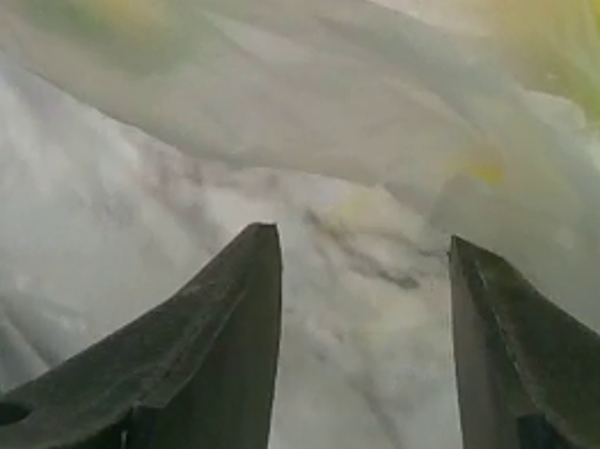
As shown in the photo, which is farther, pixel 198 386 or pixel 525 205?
pixel 525 205

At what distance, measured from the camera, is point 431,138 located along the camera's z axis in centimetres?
19.5

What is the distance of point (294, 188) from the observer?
21.0 centimetres

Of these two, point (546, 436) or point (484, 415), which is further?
point (484, 415)

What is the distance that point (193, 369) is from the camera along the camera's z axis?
0.094 m

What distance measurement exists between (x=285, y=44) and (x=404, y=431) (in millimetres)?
92

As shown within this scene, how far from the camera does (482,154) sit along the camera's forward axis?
18.9 cm

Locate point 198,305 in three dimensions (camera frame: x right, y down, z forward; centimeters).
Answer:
(-1.2, 0.9, 11.1)

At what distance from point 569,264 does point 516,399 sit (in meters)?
0.109

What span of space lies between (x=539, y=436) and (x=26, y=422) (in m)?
0.041

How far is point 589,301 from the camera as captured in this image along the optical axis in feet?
0.597

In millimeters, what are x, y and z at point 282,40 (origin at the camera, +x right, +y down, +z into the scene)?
(-4, -42, 204)

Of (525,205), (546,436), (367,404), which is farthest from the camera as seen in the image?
(367,404)

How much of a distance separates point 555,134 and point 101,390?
0.125 m

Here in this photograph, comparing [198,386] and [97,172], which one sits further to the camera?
[97,172]

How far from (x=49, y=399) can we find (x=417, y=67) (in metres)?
0.130

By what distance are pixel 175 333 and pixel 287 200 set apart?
0.110 meters

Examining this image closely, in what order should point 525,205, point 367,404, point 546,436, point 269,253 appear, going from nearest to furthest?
point 546,436
point 269,253
point 525,205
point 367,404

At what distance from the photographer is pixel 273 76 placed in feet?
0.671

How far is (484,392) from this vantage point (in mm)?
101

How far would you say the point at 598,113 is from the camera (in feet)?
0.612

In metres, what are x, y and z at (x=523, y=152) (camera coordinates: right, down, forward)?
(0.047, -0.015, 0.184)

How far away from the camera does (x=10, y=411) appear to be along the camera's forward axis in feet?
0.270
